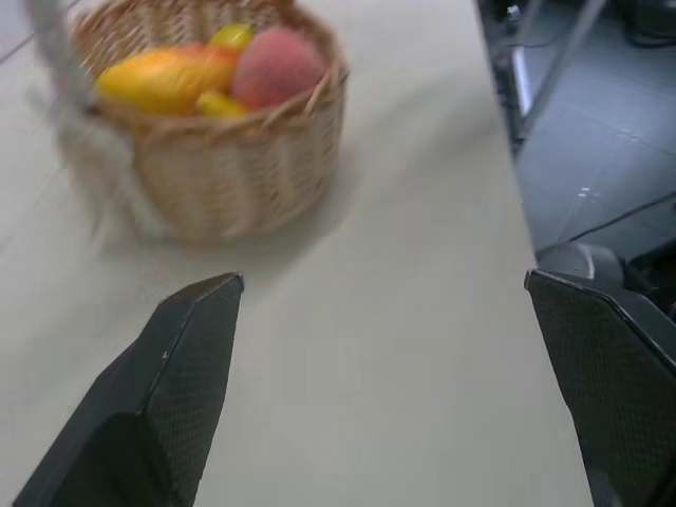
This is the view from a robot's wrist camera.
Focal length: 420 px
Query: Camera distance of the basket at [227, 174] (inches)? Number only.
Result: 9
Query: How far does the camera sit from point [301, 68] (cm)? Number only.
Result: 27
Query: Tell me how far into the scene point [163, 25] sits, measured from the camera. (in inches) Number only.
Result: 12
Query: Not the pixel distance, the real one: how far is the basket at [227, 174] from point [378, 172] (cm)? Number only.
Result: 16
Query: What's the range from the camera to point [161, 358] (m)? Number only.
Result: 0.06
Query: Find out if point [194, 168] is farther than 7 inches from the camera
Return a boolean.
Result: true
